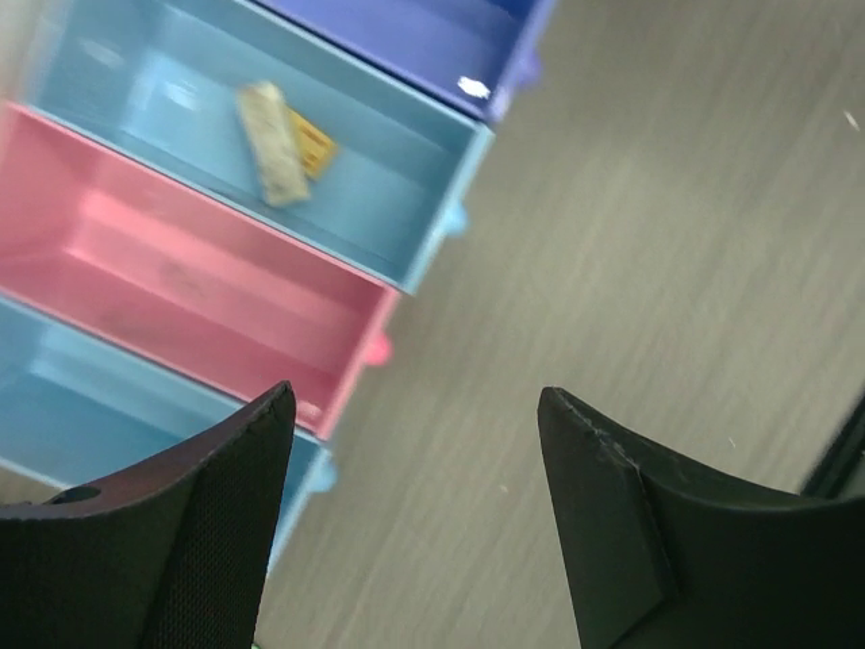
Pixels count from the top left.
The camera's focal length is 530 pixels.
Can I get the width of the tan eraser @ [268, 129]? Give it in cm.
I'd put it at 2 centimetres.
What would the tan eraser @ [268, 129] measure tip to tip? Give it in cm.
About 5 centimetres, I think.
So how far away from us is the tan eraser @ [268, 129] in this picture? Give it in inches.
It's 10 inches away.
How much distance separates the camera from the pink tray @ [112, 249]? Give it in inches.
11 inches or so.
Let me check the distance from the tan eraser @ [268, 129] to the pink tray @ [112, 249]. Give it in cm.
Estimated: 11 centimetres.
